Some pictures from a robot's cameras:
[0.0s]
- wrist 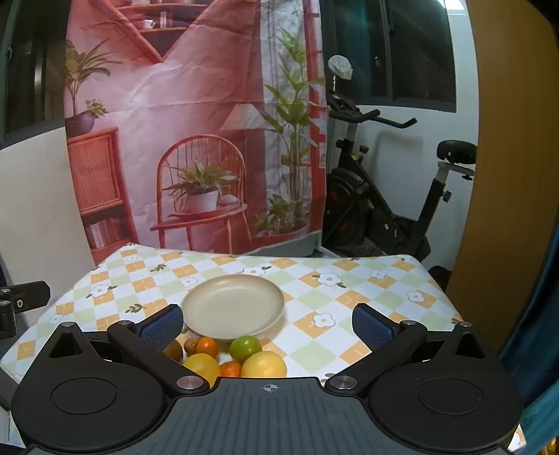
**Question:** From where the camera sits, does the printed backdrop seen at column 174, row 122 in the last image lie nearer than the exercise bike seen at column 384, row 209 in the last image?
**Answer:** Yes

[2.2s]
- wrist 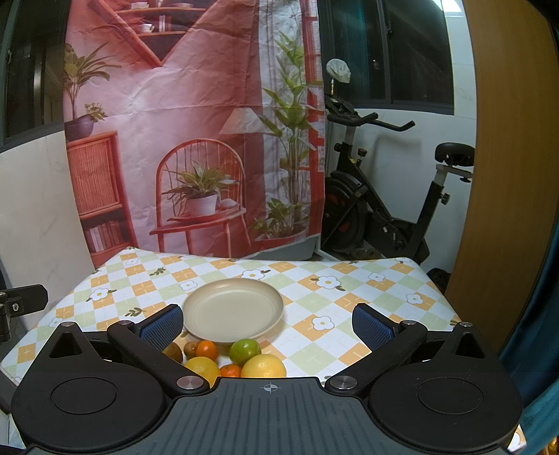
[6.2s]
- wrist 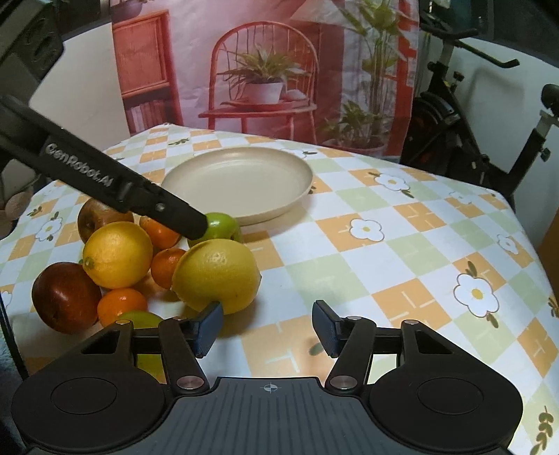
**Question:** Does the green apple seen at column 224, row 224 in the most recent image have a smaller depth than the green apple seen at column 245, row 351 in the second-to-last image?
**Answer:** Yes

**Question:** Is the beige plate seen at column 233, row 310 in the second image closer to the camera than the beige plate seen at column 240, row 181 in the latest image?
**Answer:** No

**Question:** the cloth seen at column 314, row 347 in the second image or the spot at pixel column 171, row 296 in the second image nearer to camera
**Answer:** The cloth seen at column 314, row 347 in the second image

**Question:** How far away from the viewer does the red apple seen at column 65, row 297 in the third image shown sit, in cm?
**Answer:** Approximately 14.8 cm

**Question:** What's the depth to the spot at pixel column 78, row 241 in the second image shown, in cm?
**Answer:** Approximately 107.4 cm

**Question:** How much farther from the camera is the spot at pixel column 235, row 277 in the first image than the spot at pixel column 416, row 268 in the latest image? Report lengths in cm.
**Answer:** 33.7 cm

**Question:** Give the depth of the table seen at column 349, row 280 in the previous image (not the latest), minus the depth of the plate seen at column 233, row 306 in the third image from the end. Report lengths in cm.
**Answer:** 8.4 cm

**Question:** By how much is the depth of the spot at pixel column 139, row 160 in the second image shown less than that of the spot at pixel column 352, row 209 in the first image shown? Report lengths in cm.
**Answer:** 54.1 cm

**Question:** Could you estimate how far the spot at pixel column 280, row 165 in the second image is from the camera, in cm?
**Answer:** Approximately 125.4 cm

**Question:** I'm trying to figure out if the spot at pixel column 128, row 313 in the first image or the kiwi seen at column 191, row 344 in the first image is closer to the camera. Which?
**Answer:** The kiwi seen at column 191, row 344 in the first image

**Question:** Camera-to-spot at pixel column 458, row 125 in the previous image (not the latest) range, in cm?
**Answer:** Approximately 96.5 cm

